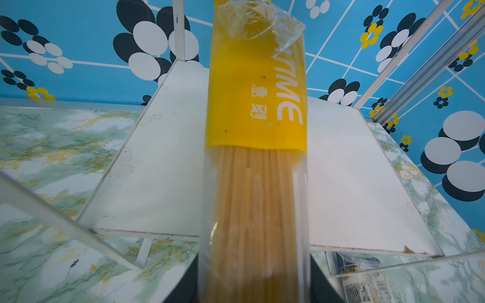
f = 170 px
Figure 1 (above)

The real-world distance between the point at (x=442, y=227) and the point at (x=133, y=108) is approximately 75.8cm.
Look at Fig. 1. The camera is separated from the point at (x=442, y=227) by 39.7cm.
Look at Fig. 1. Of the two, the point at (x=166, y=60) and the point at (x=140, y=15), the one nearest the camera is the point at (x=140, y=15).
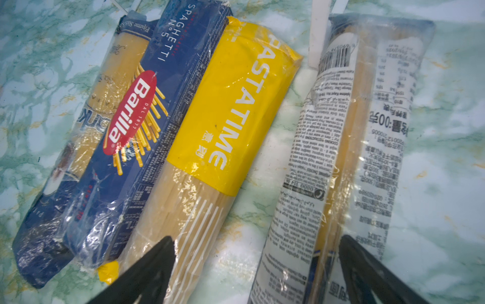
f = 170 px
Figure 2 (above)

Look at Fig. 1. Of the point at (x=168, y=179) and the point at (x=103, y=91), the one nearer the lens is the point at (x=168, y=179).
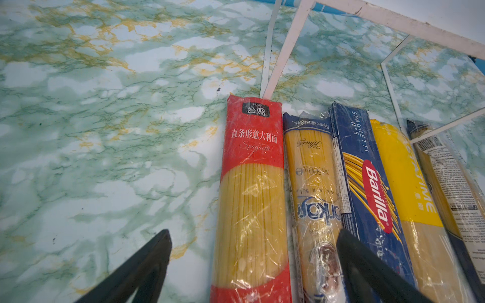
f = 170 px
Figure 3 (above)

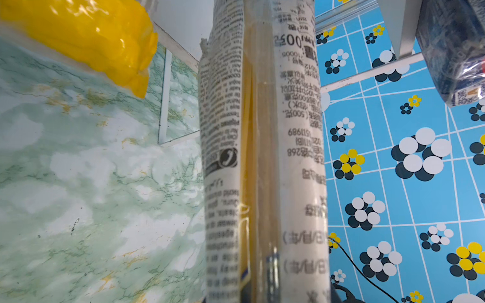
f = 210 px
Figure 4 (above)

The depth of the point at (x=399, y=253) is 56.5cm.
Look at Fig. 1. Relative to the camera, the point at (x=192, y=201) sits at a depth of 12.3cm.
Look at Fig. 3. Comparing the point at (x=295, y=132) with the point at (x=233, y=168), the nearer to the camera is the point at (x=233, y=168).
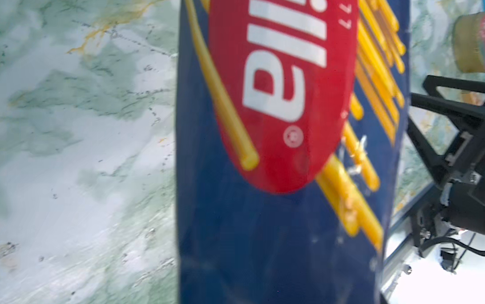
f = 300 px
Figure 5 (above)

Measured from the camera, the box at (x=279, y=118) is 6.0cm away.
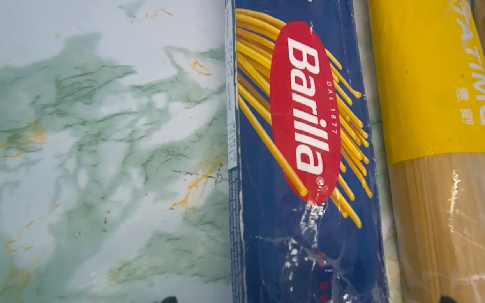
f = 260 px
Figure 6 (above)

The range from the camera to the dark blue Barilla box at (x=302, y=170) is 10.6cm.
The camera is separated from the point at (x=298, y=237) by 10.0cm.
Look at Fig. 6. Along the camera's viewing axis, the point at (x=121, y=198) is 14.9cm out.
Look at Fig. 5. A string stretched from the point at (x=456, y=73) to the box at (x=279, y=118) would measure 55.1cm.
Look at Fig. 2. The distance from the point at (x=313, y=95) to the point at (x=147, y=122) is 15.0cm.
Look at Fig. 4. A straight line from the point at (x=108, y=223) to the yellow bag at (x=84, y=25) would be 23.2cm long.
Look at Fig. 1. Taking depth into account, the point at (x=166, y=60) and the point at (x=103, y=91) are 14.9cm apart.
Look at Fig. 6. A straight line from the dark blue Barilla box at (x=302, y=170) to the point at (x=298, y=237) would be 2.5cm long.
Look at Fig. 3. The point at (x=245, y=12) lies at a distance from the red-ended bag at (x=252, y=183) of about 36.3cm.
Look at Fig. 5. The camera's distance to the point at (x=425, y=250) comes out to 42.6cm.
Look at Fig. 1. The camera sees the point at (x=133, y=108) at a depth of 37.6cm.
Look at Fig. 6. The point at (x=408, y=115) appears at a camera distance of 13.2cm.
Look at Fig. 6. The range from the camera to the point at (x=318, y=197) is 10.3cm.
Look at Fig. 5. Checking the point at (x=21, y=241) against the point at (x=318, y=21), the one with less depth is the point at (x=318, y=21).
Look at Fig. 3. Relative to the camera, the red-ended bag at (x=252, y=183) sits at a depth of 19.5cm.
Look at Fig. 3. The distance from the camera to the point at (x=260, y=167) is 20.5cm.
